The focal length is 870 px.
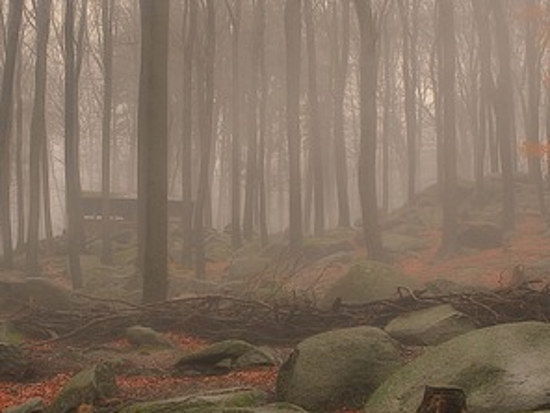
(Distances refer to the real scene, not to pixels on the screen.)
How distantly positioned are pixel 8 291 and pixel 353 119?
3422cm

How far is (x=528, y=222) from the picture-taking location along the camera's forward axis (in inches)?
1076

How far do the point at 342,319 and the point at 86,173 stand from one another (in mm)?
52159

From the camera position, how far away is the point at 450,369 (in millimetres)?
8419

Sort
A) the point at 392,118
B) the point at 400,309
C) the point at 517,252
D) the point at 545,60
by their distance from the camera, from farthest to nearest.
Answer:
the point at 392,118 → the point at 545,60 → the point at 517,252 → the point at 400,309

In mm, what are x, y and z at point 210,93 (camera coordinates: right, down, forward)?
(-1802, -3143, 24890)

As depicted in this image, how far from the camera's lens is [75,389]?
32.3ft

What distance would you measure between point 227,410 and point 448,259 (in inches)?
734

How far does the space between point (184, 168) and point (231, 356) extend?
15.8 m

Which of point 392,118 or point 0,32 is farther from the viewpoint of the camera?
point 392,118

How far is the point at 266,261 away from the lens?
981 inches

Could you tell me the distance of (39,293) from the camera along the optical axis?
56.4 ft

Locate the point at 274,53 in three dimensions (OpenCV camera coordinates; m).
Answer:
(-0.03, -6.84, 39.77)

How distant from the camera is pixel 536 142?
85.0ft

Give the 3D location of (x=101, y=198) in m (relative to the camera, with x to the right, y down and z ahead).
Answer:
(-6.19, -0.27, 31.21)

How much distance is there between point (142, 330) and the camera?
529 inches

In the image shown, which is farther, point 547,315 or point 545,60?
point 545,60

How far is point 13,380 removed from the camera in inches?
448

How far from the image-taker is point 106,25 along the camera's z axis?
25638 mm

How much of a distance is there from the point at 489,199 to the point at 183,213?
1082cm

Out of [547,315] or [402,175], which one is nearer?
[547,315]

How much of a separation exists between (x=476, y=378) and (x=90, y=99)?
39.1 m

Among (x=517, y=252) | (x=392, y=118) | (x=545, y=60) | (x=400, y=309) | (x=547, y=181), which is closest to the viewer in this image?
(x=400, y=309)
